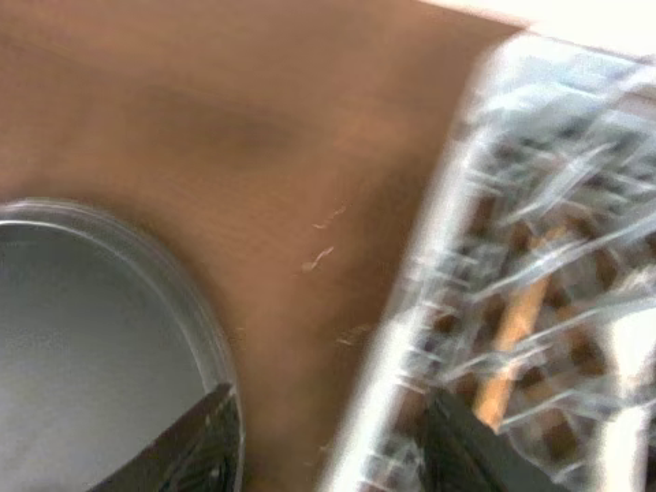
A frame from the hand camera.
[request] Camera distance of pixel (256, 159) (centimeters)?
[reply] 34.0cm
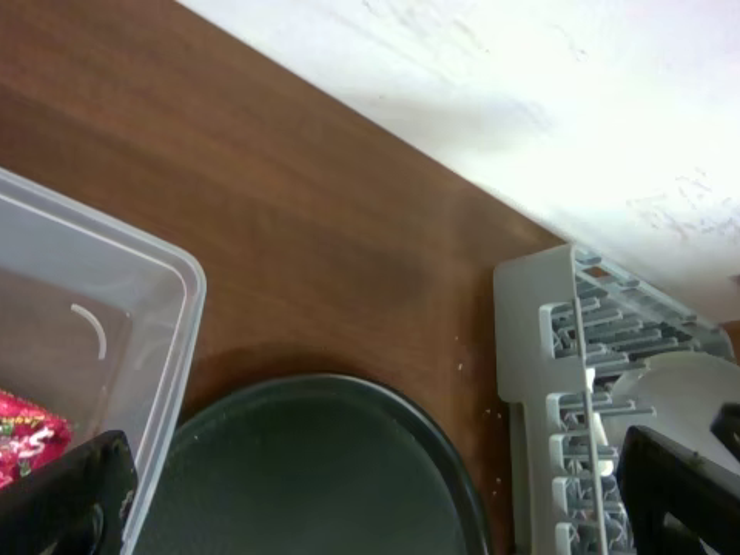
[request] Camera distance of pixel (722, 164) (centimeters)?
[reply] 55.5cm
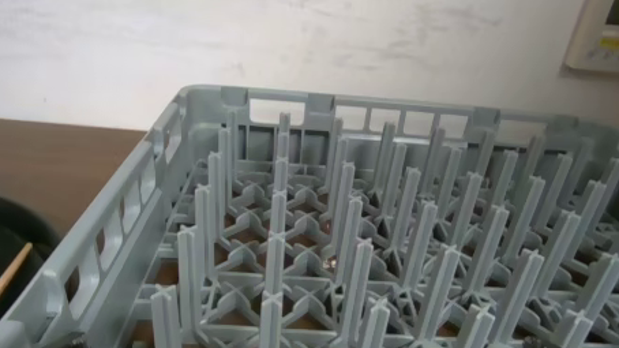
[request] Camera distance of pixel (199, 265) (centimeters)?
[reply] 31.3cm
